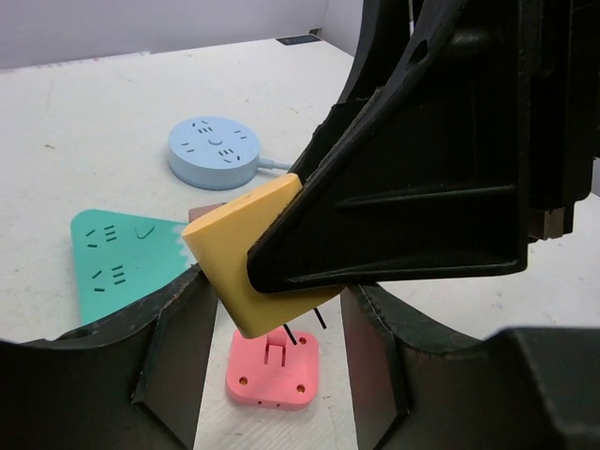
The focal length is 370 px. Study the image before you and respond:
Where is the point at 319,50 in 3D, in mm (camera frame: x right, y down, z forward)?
(53, -358, 735)

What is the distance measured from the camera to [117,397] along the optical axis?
6.6 cm

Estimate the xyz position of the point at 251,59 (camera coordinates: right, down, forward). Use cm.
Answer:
(-7.2, -29.6, 64.2)

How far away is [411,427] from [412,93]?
0.081 metres

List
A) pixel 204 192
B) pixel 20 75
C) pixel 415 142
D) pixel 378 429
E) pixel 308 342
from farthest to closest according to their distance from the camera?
pixel 20 75, pixel 204 192, pixel 308 342, pixel 415 142, pixel 378 429

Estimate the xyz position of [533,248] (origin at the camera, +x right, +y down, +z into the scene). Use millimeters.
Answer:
(287, 24, 434)

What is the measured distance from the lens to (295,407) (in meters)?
0.250

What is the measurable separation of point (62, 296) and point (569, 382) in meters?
0.322

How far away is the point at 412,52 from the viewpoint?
100mm

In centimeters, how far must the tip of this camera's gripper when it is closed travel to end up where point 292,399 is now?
13.8

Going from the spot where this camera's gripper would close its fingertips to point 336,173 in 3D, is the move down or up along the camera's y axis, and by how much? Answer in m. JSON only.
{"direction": "up", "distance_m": 0.032}

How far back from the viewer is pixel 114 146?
41.1 cm

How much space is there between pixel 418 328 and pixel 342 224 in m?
0.039

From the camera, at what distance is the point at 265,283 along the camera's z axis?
0.112 meters

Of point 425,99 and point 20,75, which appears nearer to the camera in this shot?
point 425,99

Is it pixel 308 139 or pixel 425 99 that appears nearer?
pixel 425 99

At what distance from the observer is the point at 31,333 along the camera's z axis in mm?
257

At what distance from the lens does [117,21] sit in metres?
0.550

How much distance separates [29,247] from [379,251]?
0.311 m

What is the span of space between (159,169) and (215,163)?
67 millimetres

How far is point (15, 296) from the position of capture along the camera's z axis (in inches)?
10.71

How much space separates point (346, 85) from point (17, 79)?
19.84 inches

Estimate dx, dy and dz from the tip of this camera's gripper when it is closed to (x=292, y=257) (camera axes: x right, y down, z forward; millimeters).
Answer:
(5, -8, -39)

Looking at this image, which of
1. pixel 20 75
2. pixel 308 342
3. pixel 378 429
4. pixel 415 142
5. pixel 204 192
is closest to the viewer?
pixel 378 429

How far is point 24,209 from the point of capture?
1.076 feet

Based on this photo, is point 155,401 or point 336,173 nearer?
point 155,401

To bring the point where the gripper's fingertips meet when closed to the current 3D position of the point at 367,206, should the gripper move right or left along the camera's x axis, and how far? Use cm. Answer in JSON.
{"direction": "right", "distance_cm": 2.7}
